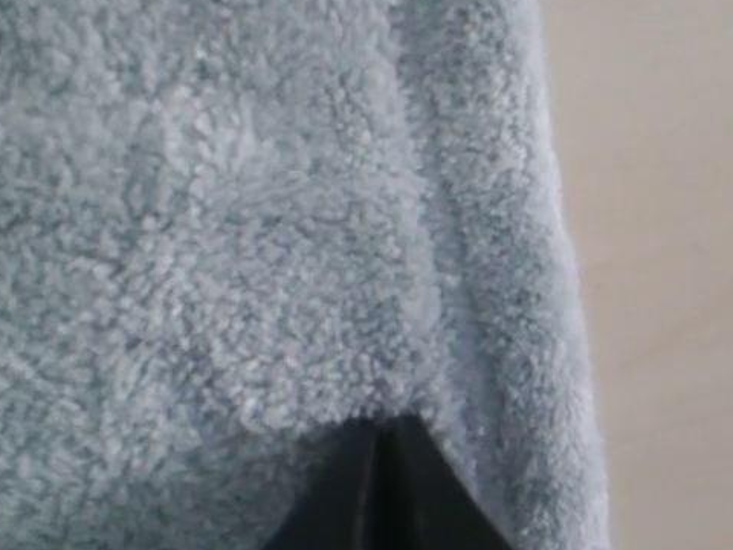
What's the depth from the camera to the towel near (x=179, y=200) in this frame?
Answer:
4.4 inches
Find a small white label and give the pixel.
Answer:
No small white label visible
